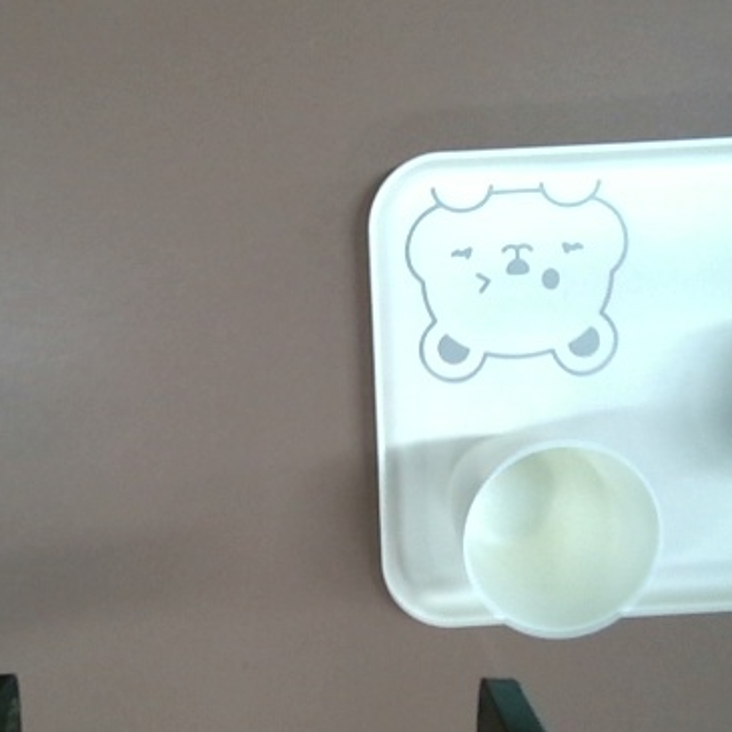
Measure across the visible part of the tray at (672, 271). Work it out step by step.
Actual size ~ 22.3 cm
Edge pixels: (646, 144), (671, 612)
Size in pixels = sqrt((671 - 646)**2 + (612 - 144)**2) = 469 px
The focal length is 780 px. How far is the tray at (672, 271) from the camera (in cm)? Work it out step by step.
Distance from the camera = focal length * actual size / size in pixels = 780 * 22.3 / 469 = 37.1 cm
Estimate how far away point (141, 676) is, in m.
0.393
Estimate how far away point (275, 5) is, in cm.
34.9
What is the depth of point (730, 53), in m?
0.350
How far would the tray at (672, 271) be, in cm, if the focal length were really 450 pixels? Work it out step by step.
Distance from the camera = focal length * actual size / size in pixels = 450 * 22.3 / 469 = 21.4 cm
